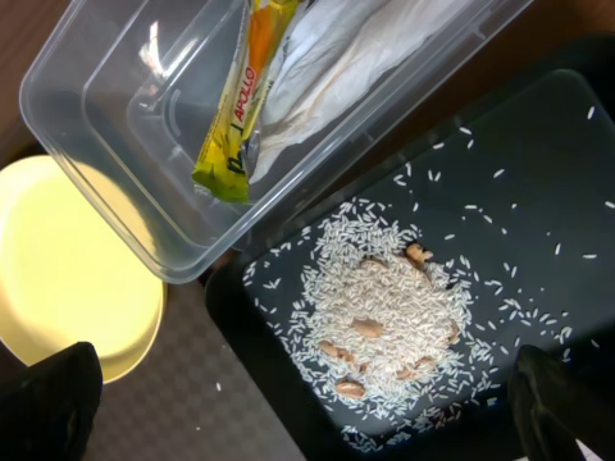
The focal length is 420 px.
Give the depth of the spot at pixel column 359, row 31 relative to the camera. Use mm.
The spot at pixel column 359, row 31 sits about 238 mm away.
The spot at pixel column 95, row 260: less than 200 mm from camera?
no
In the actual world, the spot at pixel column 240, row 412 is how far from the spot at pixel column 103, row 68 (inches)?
I get 10.2 in.
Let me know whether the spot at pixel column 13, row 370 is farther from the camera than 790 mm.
no
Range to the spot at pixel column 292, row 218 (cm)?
I'd estimate 28.4 cm.
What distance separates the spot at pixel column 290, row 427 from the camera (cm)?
Depth: 29.7 cm.
